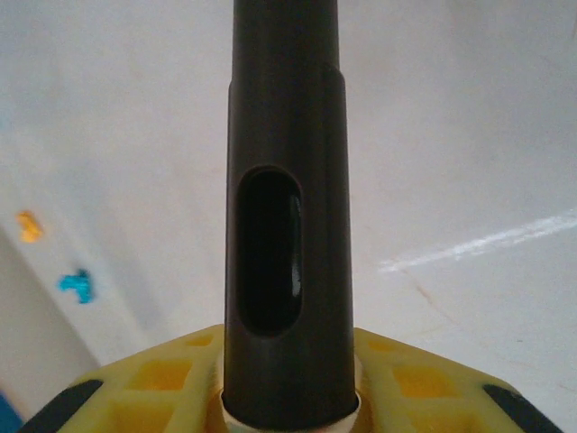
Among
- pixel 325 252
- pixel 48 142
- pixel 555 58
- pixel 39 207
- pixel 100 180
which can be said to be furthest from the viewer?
pixel 39 207

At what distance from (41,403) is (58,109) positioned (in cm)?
56.9

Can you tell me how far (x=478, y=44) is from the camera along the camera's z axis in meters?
0.149

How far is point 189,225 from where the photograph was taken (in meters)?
0.318

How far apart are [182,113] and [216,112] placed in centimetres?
3.5

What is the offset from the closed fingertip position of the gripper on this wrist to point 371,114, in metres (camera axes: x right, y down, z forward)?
(0.044, -0.088, 0.093)

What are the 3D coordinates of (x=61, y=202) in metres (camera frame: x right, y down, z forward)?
(-0.289, -0.018, 0.451)

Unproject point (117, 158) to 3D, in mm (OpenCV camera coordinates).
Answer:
(-161, -55, 336)

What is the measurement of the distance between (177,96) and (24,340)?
0.642 m

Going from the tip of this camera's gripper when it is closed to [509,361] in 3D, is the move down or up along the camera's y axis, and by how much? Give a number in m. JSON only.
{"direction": "down", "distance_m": 0.051}

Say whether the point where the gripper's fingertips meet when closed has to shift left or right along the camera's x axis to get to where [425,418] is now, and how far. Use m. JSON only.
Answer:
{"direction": "right", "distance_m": 0.022}

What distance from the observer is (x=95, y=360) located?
71.3cm

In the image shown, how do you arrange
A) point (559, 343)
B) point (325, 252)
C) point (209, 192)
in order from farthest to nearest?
point (209, 192) > point (559, 343) > point (325, 252)

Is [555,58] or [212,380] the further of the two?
[555,58]

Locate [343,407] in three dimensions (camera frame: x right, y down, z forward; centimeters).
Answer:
(1.0, 3.3, 6.1)

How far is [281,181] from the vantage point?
62 millimetres

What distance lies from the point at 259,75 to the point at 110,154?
1.061 feet

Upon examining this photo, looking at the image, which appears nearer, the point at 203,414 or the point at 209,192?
the point at 203,414

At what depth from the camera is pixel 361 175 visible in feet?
0.675

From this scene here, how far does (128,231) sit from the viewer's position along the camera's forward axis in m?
0.385

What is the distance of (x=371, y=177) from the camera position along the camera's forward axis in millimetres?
203

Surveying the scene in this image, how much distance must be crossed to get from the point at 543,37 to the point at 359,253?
0.143 metres

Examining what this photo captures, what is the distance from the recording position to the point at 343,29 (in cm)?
17.6

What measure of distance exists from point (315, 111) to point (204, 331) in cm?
5.8

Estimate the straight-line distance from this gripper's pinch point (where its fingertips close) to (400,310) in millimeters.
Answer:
159

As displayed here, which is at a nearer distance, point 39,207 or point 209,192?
point 209,192

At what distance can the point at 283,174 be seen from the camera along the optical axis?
6.1 centimetres
